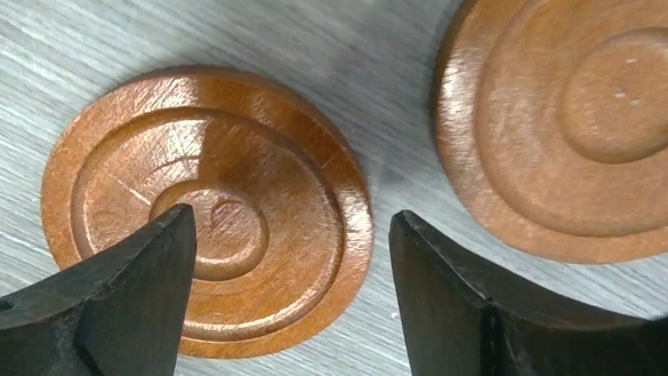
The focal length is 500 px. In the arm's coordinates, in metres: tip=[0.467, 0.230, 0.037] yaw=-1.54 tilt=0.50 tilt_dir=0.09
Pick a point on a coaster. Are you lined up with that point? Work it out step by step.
Coaster: pixel (204, 138)
Spot straight below the gripper: (292, 205)
Gap right in the image ≈ -0.026 m
Gap up in the image ≈ 0.023 m
Image right, in the arm's axes = (cos(yaw), sin(yaw)) = (cos(-1.54), sin(-1.54)) = (0.031, -1.000)
Image up, in the arm's axes = (-sin(yaw), cos(yaw)) = (1.000, 0.031)
Move = gap right · image right + gap up · image up = -0.026 · (0.031, -1.000) + 0.023 · (1.000, 0.031) = (0.022, 0.027) m
Goal = tip + move = (0.467, 0.230) + (0.022, 0.027) = (0.489, 0.257) m
Distance to move = √(0.022² + 0.027²) = 0.035 m
Lined up (within 0.02 m)? 0.035 ≥ 0.02, so no
